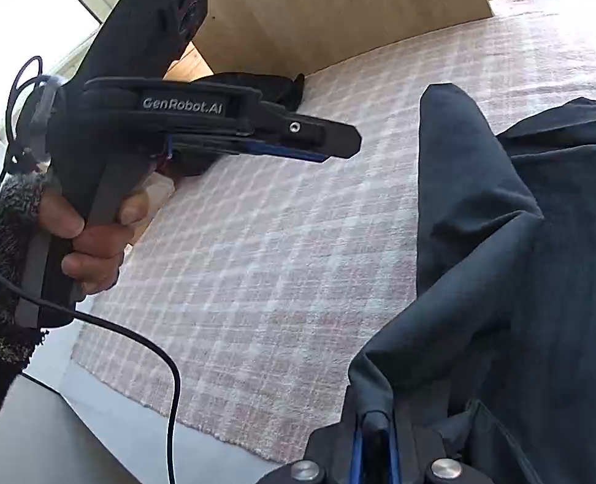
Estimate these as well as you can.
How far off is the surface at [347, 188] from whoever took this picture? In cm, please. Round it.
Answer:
About 36 cm from the camera.
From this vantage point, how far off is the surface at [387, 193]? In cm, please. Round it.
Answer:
Depth: 31 cm.
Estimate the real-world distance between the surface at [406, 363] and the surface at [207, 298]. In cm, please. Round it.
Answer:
About 31 cm, straight-line.
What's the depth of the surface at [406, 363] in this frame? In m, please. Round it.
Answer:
Depth: 0.12 m.
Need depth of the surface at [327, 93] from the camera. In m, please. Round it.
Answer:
0.57 m, roughly.
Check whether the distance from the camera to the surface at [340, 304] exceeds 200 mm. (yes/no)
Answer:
Yes
